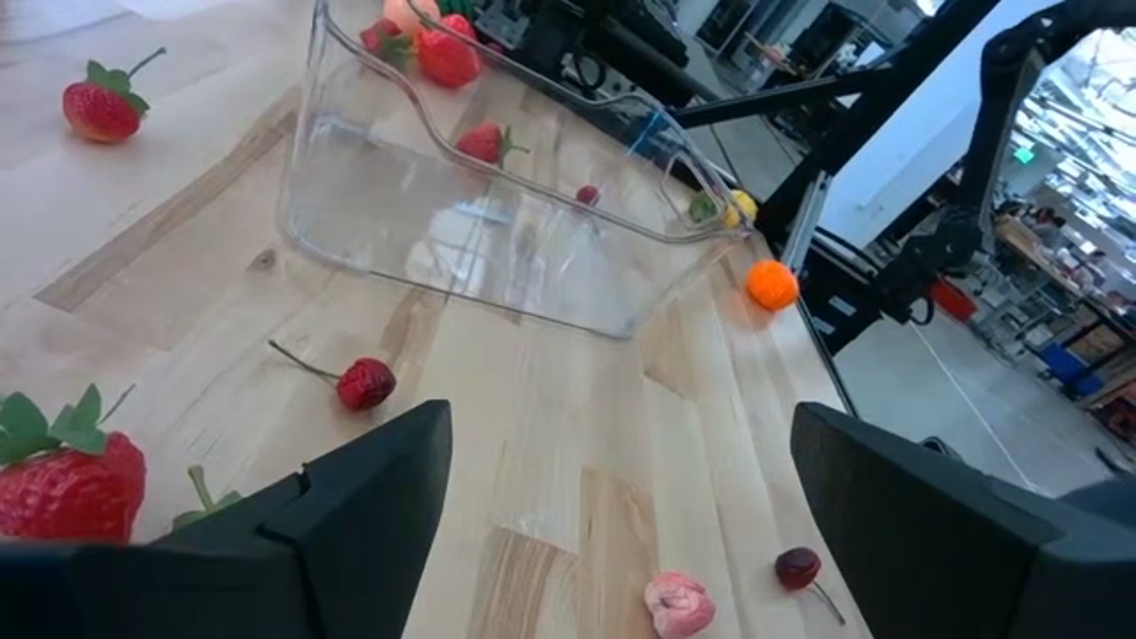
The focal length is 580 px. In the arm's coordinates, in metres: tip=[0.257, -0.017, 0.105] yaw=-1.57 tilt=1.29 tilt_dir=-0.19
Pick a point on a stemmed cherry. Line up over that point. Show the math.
Stemmed cherry: pixel (364, 384)
Going straight down, the gripper lands at: (418, 626)
Gap right in the picture ~ -0.040 m
Gap up in the picture ~ 0.064 m
Picture right, in the arm's axes = (cos(yaw), sin(yaw)) = (cos(-1.57), sin(-1.57)) = (0.001, -1.000)
Picture up, in the arm's axes = (-sin(yaw), cos(yaw)) = (1.000, 0.001)
Move = gap right * picture right + gap up * picture up = -0.040 * (0.001, -1.000) + 0.064 * (1.000, 0.001) = (0.064, 0.040) m
Target = tip + move = (0.257, -0.017) + (0.064, 0.040) = (0.321, 0.023) m
Distance to move = sqrt(0.064**2 + 0.040**2) = 0.075 m
Lined up before moving (within 0.02 m)? 0.075 >= 0.02, so no
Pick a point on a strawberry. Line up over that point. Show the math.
Strawberry: pixel (73, 489)
Going straight down, the gripper lands at: (418, 626)
Gap right in the picture ~ -0.092 m
Gap up in the picture ~ 0.006 m
Picture right, in the arm's axes = (cos(yaw), sin(yaw)) = (cos(-1.57), sin(-1.57)) = (0.001, -1.000)
Picture up, in the arm's axes = (-sin(yaw), cos(yaw)) = (1.000, 0.001)
Move = gap right * picture right + gap up * picture up = -0.092 * (0.001, -1.000) + 0.006 * (1.000, 0.001) = (0.006, 0.092) m
Target = tip + move = (0.257, -0.017) + (0.006, 0.092) = (0.263, 0.075) m
Distance to move = sqrt(0.006**2 + 0.092**2) = 0.092 m
Lined up before moving (within 0.02 m)? 0.092 >= 0.02, so no
